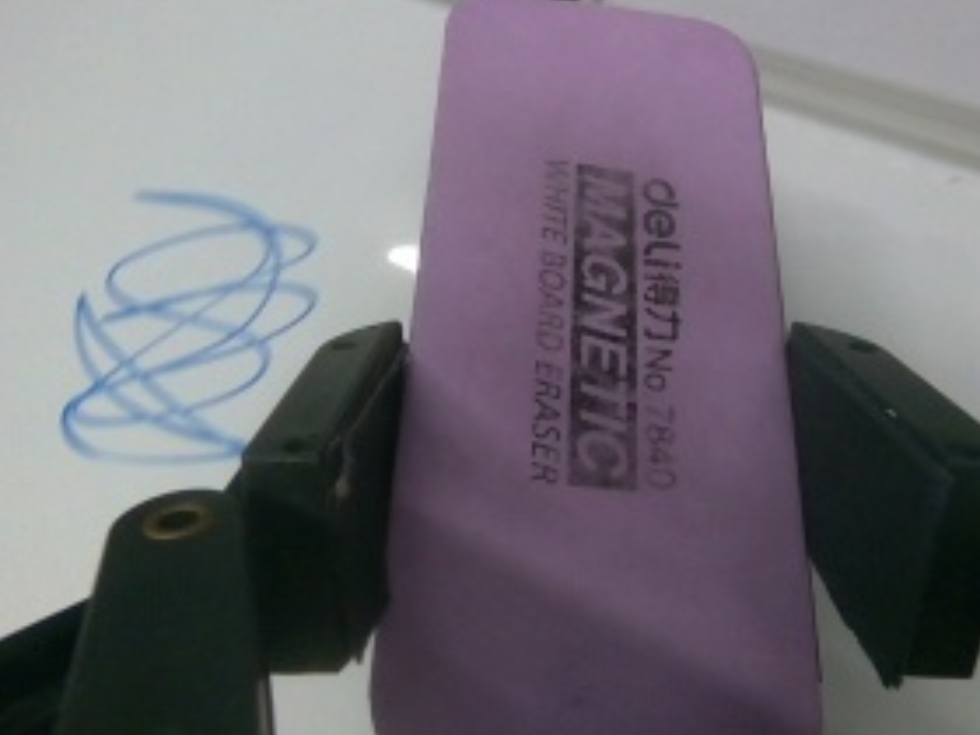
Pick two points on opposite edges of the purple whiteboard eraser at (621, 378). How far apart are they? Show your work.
Physical size: about 4.6 cm
Opposite edges: (407, 378), (785, 378)
Size in the image = 785 - 407 = 378 px
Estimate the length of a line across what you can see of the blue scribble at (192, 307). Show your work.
Physical size: about 7.4 cm
Opposite edges: (117, 460), (243, 207)
Size in the image = sqrt((243 - 117)^2 + (460 - 207)^2) = 283 px
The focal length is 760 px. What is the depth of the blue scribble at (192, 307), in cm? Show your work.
Depth = focal length * physical size / size in the image = 760 * 7.4 / 283 = 19.9 cm
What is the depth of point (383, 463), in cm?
8.4
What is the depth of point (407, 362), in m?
0.094
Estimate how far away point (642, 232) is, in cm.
10.0
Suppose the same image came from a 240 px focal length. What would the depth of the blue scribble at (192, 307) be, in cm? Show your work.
Depth = focal length * physical size / size in the image = 240 * 7.4 / 283 = 6.3 cm
